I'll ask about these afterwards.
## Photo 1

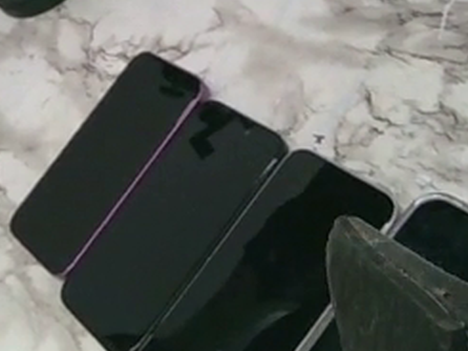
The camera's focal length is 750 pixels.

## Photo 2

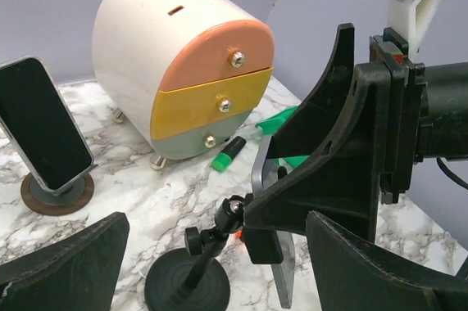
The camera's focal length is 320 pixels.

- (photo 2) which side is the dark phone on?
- left
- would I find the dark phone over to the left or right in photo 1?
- left
